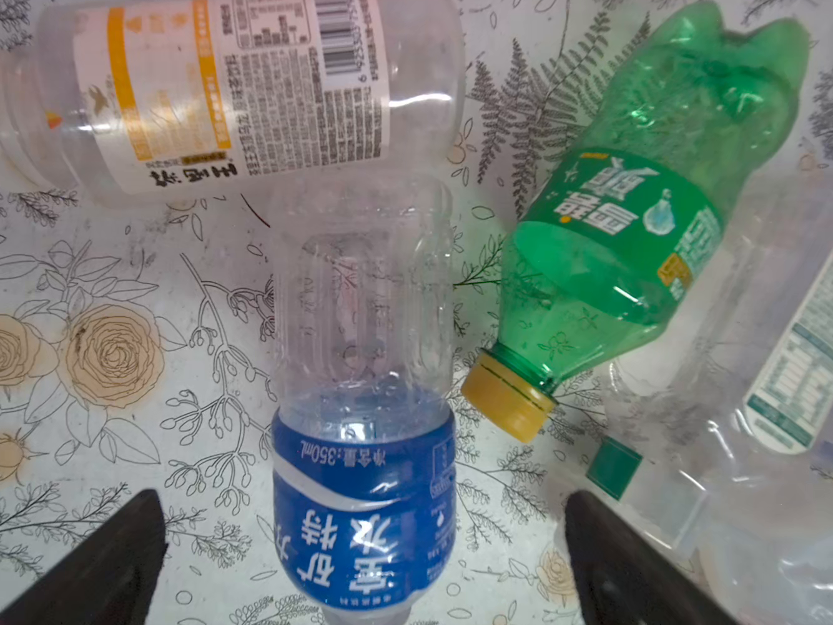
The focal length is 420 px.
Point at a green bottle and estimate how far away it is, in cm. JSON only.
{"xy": [616, 238], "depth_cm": 13.1}
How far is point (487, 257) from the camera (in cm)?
18.8
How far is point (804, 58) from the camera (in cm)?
14.4
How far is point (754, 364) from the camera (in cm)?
14.1
